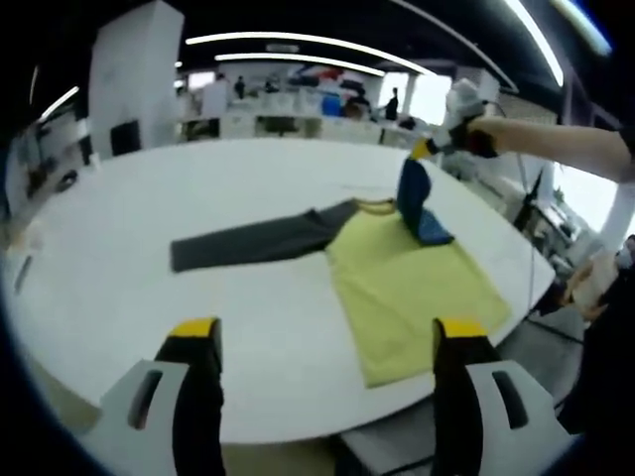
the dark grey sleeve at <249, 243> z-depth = 37.8cm.
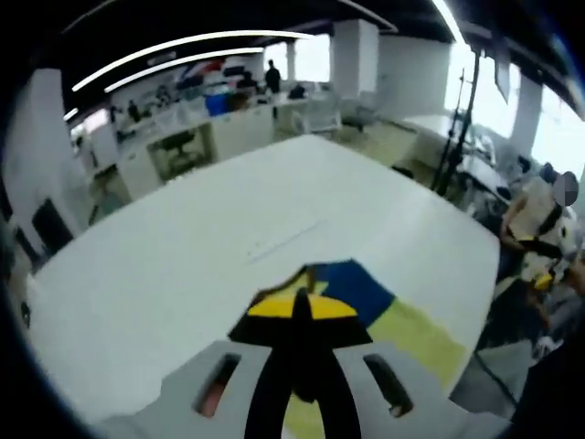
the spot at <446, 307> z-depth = 32.8cm.
